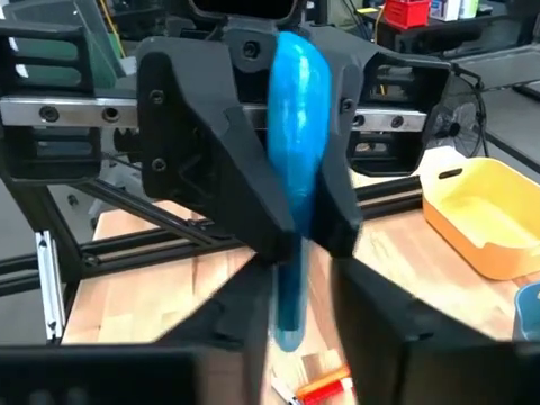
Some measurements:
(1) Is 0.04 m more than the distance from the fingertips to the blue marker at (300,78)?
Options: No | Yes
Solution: No
